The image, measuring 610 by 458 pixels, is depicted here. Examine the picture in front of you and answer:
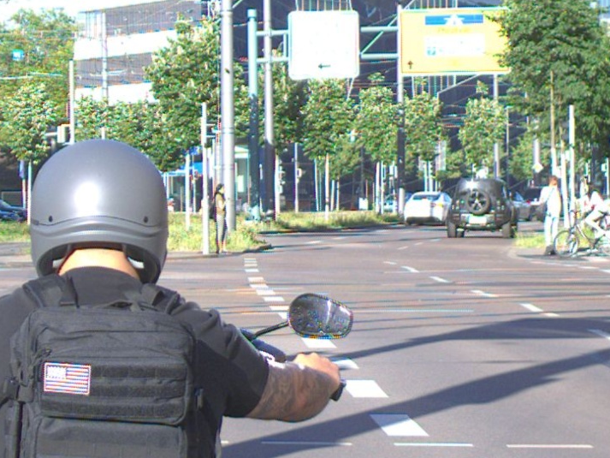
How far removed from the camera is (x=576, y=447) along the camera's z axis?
1729 cm

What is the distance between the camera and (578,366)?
2407 centimetres

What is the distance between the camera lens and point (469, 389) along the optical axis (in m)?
21.2

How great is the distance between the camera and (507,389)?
69.4 feet

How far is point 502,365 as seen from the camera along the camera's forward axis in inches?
944

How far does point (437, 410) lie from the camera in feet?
64.6
